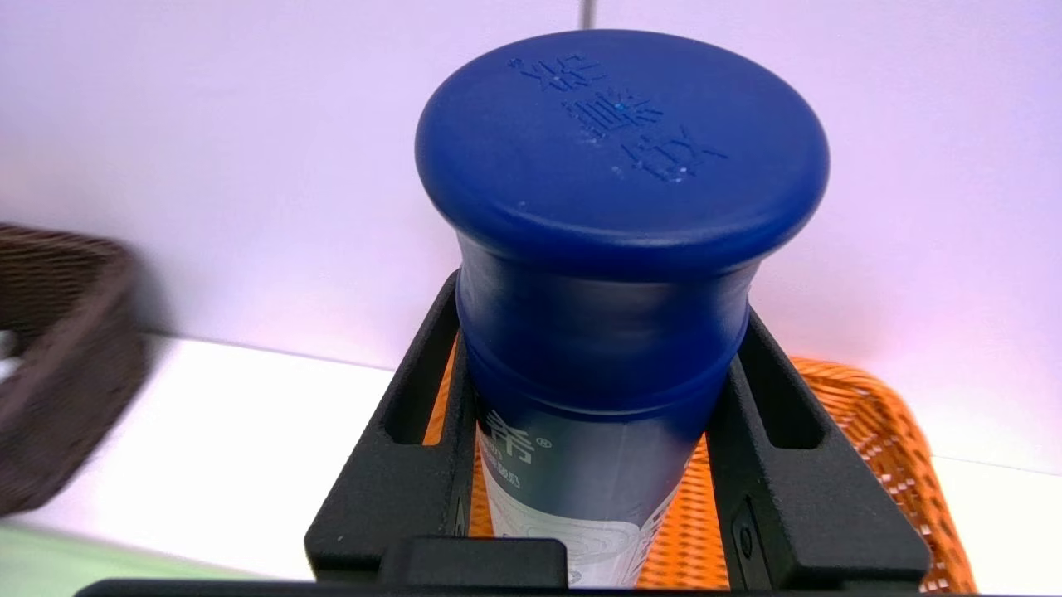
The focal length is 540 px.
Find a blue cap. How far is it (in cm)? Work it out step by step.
Pixel: (625, 156)
Endpoints: (417, 136), (827, 173)
Apparent span = sqrt((827 - 417)**2 + (173 - 136)**2) = 412 px
True span ~ 5.0 cm
Distance from the camera = focal length * true span / apparent span = 540 * 5.0 / 412 = 6.6 cm
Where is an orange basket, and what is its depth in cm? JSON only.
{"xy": [868, 411], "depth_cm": 32.0}
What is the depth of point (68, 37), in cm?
29.4
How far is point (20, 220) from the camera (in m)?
0.396
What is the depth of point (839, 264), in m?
0.297
